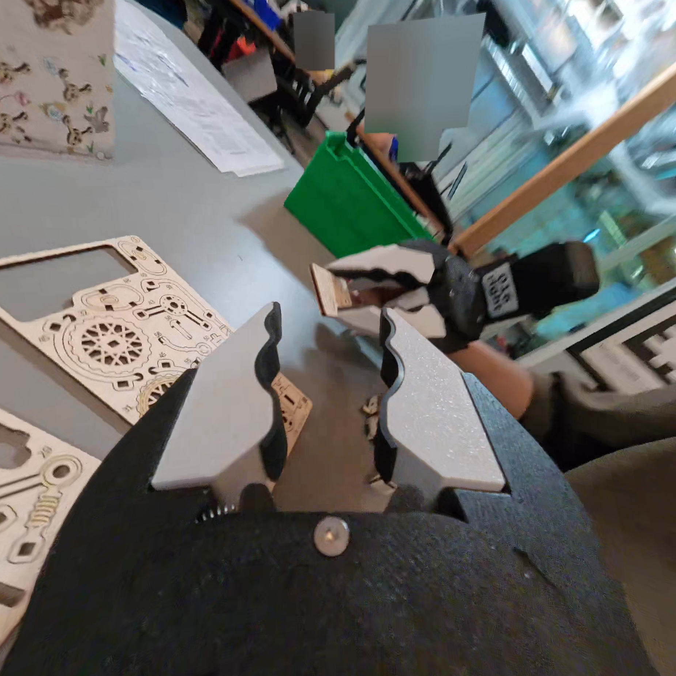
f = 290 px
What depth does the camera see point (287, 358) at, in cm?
Approximately 23.4 centimeters.
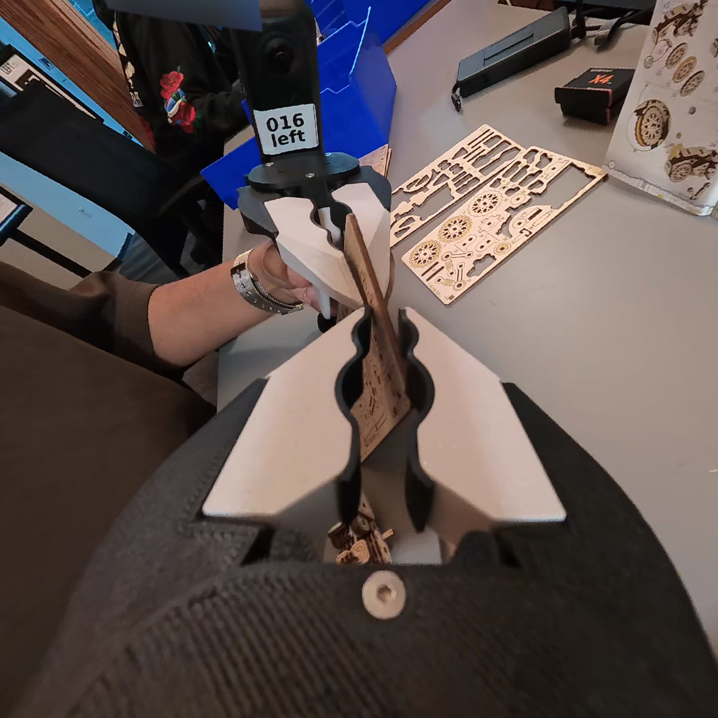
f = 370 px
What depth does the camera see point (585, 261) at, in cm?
Approximately 24.8 centimeters.
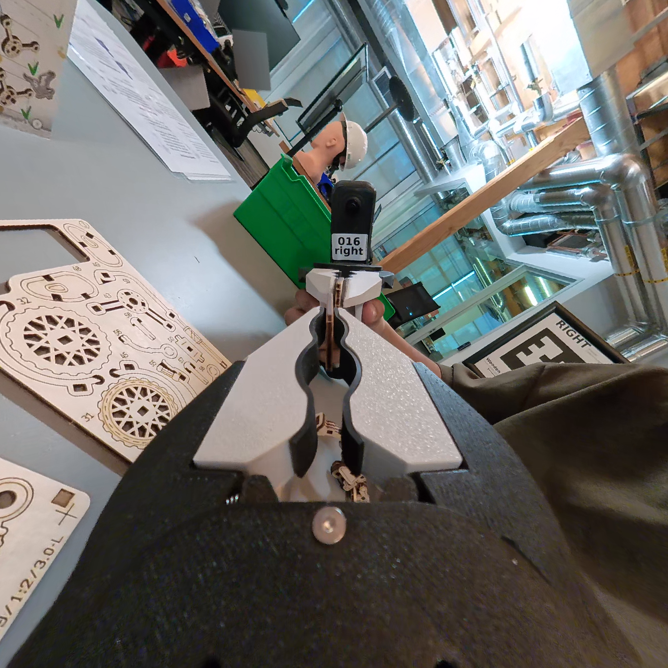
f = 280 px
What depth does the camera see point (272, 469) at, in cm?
Approximately 6.6 centimeters.
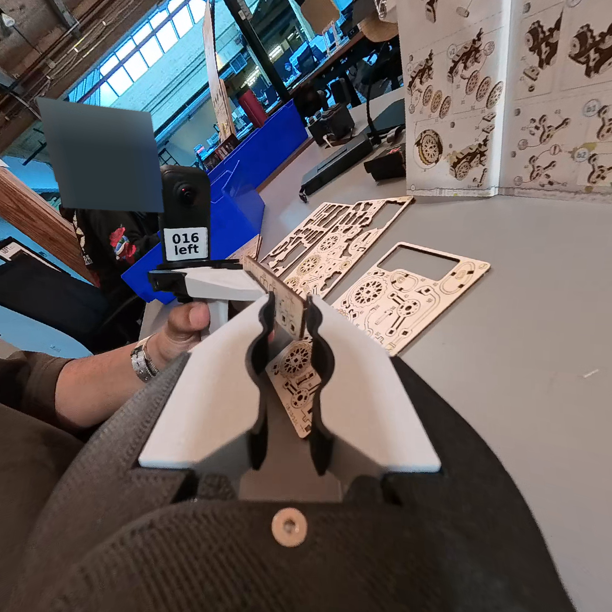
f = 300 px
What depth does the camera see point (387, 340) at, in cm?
Approximately 20.4 centimeters.
